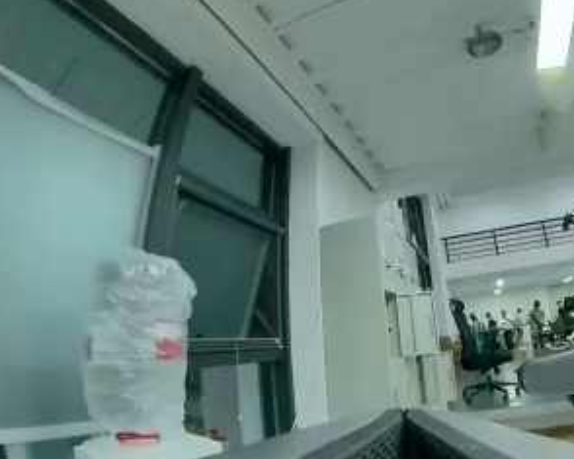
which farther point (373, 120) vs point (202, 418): point (373, 120)
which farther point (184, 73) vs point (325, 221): point (325, 221)
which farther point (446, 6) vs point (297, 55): point (297, 55)
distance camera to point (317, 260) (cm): 210
